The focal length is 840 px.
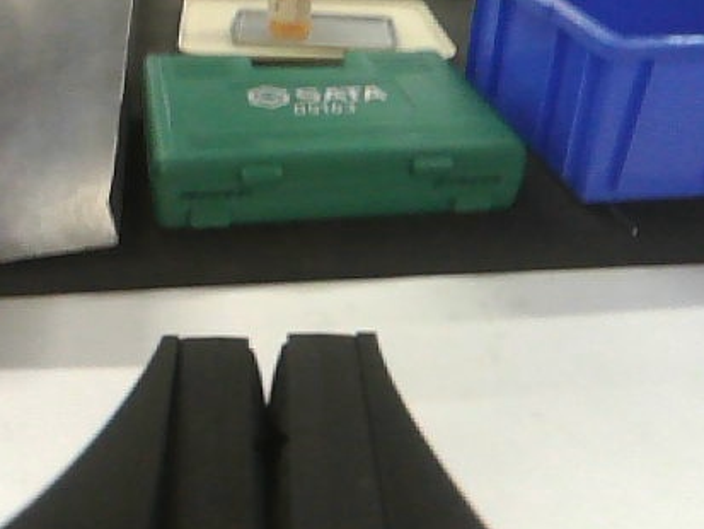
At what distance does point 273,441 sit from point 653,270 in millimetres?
778

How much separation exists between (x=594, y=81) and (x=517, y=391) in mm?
292

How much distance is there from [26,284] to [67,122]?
0.200 metres

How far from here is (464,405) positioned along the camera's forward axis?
652mm

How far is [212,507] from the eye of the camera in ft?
0.287

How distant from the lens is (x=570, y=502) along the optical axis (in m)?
0.588

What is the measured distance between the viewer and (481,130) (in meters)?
0.787

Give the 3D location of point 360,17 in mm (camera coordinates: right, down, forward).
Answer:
(14, -366, 1232)

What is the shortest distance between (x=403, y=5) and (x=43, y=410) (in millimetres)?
900

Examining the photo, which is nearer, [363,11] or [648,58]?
[648,58]

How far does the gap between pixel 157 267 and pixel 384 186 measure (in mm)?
215

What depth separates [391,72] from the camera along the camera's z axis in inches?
34.94

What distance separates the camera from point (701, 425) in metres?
0.660

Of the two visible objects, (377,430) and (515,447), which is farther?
(515,447)

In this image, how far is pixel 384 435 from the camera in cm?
9.8

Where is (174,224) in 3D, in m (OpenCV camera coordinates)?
(-0.155, -0.034, 0.727)

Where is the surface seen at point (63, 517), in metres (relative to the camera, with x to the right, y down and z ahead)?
(-0.027, 0.023, 0.079)

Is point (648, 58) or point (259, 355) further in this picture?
point (648, 58)

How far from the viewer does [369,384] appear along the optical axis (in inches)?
4.22

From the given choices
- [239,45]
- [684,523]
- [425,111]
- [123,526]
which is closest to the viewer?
[123,526]

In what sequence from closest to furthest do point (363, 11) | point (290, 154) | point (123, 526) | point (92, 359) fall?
point (123, 526) < point (92, 359) < point (290, 154) < point (363, 11)

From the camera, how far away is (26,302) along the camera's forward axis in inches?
27.48

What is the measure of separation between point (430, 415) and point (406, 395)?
0.023 metres
